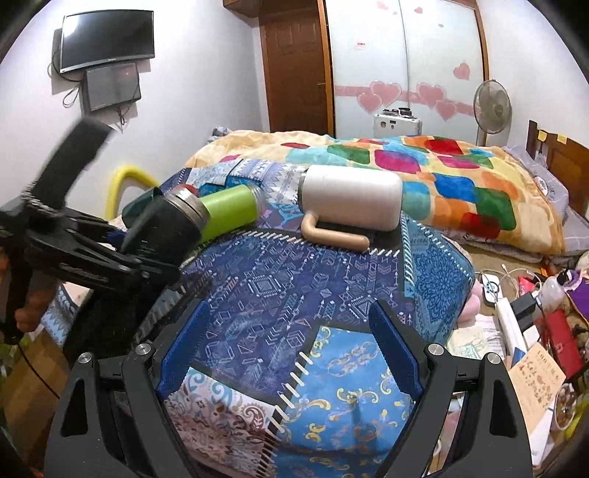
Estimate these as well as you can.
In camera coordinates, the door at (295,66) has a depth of 208.9 centimeters.
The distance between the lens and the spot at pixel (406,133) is 136.7 centimeters.
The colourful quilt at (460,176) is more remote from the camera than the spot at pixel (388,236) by 28.0 centimeters.
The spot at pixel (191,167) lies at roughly 79.7 centimeters from the camera.
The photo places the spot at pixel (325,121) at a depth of 240.0 centimeters.
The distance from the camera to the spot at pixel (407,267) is 23.6 centimeters.
